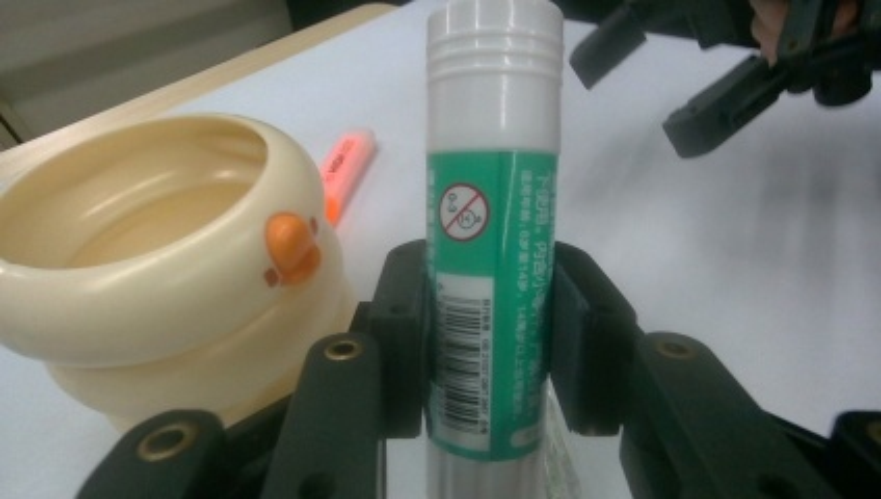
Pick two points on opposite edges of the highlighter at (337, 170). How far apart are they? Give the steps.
Real size ≈ 2.5 cm
Edges: (323, 163), (358, 181)
Size in the image = √((358 − 323)² + (181 − 163)²) = 39 px
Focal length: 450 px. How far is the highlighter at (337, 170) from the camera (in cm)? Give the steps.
Distance from the camera = focal length × real size / size in the image = 450 × 2.5 / 39 = 28.8 cm
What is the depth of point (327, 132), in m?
0.34
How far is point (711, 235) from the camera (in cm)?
24.8
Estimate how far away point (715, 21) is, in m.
0.22
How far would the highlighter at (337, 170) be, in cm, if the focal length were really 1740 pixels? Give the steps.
Distance from the camera = focal length × real size / size in the image = 1740 × 2.5 / 39 = 111.5 cm
